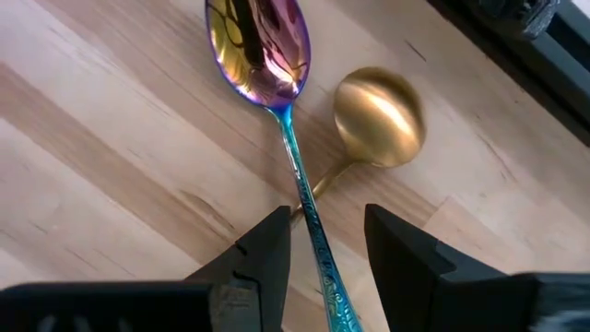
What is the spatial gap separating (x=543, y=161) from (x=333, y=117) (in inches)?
3.68

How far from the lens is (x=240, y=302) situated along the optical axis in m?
0.045

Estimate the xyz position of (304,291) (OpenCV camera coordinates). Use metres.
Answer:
(0.002, 0.054, 0.129)

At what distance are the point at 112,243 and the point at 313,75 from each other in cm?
10.9

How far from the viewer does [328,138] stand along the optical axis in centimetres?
12.5

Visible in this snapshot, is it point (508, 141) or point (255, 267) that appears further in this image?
point (508, 141)

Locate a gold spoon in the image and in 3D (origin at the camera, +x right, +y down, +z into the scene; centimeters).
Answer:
[378,114], at (2.9, -2.0, 11.3)

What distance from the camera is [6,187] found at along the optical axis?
12.1 centimetres

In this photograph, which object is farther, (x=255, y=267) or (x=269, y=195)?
(x=269, y=195)

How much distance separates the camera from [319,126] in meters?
0.124

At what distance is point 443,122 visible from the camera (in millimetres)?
126

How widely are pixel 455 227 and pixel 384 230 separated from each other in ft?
0.212

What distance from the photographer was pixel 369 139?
11.4 cm

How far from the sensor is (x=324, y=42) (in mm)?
121

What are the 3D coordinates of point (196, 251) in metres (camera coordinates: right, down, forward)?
(-0.044, 0.036, 0.126)

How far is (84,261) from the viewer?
0.409ft

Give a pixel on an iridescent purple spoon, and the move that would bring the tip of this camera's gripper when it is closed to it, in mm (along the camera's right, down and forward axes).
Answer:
(263, 46), offset (-24, -62, -2)

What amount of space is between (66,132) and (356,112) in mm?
115

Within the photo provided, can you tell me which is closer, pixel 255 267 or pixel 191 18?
pixel 255 267
